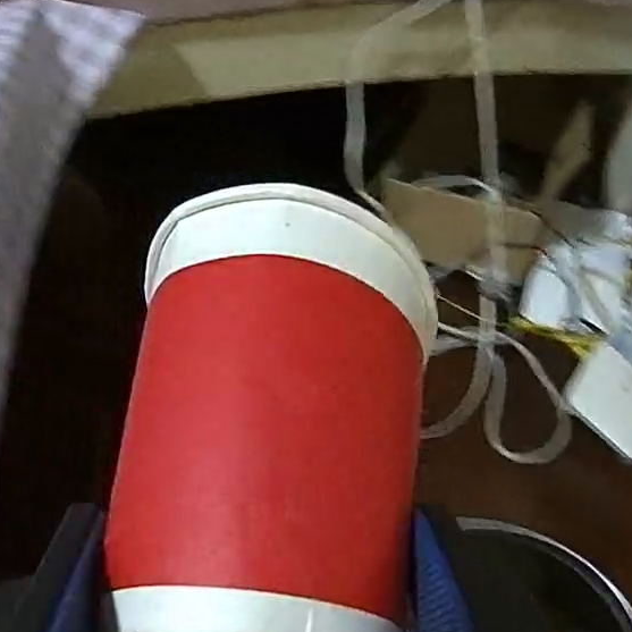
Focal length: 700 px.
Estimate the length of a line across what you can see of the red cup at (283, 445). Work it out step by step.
Actual span: about 4.8 cm
Edge pixels: (125, 431), (414, 458)
Apparent span = sqrt((414 - 125)^2 + (458 - 431)^2) = 290 px
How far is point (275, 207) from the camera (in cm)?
12.3
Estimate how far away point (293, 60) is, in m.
0.692
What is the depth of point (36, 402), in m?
0.697
